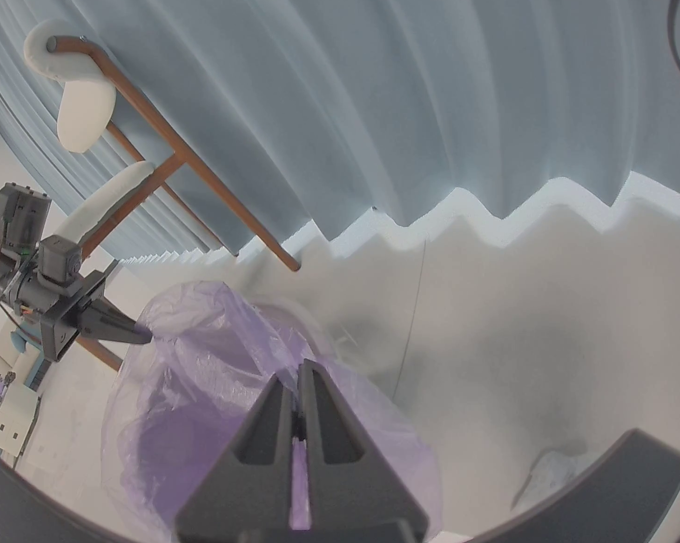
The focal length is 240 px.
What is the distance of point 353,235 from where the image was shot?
604 millimetres

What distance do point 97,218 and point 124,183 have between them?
0.076 meters

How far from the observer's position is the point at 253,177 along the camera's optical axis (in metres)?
0.554

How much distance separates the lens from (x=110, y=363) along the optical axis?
30.7 cm

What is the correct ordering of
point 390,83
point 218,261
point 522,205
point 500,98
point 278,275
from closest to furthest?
1. point 500,98
2. point 390,83
3. point 522,205
4. point 278,275
5. point 218,261

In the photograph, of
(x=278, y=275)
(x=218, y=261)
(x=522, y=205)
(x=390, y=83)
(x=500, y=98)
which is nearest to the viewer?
(x=500, y=98)

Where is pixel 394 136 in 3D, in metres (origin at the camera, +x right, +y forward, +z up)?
(0.098, 0.364, 0.221)

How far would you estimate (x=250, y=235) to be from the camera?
77.0 centimetres

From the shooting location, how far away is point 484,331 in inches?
13.08

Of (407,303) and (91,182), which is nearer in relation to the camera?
(407,303)

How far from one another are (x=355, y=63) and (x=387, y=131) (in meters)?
0.119

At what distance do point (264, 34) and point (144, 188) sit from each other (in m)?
0.378

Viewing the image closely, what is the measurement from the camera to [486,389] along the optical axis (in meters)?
0.284

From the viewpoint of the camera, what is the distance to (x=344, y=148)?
0.464 meters

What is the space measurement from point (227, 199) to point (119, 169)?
0.617m

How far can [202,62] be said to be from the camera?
0.273 metres

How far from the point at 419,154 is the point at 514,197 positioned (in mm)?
185

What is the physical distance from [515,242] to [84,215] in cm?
72.4

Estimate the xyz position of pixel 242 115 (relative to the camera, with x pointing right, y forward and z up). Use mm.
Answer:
(-171, 357, 282)

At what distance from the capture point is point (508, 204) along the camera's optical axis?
37.0cm

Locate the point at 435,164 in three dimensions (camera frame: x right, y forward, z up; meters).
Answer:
(0.188, 0.424, 0.200)

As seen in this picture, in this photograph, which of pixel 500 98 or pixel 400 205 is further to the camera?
pixel 400 205

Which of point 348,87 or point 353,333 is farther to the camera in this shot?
point 353,333
